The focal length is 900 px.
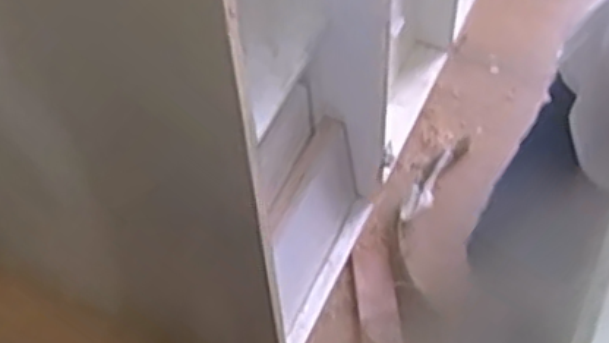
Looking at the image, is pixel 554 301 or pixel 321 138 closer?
pixel 554 301

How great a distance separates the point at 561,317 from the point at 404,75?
2.294 feet

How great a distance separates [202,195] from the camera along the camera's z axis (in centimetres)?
108.6

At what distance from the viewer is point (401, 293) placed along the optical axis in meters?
1.521

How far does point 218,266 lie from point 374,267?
1.420 ft

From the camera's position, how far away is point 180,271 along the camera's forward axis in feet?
4.263

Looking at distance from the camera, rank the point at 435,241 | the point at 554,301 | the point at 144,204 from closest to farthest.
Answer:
1. the point at 144,204
2. the point at 554,301
3. the point at 435,241

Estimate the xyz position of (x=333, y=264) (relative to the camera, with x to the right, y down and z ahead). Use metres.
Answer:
(0.050, 0.163, 1.568)

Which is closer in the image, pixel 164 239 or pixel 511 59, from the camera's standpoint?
pixel 164 239

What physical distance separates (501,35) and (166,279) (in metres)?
0.945

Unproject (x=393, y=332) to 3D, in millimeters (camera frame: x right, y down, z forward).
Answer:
(149, 270, 1502)

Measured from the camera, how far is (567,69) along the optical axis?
134.0cm

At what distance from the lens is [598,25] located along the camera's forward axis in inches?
50.33

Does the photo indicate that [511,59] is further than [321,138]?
Yes

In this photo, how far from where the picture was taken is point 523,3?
1923mm

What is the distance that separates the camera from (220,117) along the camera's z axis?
37.10 inches

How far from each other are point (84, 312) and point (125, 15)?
75.7cm

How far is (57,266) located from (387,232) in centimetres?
57.0

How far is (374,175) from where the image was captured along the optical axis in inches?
63.83

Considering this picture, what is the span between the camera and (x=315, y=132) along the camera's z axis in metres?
1.483

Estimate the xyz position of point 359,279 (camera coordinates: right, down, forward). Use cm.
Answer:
(9.6, 18.8, 156.0)

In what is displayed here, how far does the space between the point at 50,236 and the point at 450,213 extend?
28.65 inches

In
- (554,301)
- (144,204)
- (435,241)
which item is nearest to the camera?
(144,204)
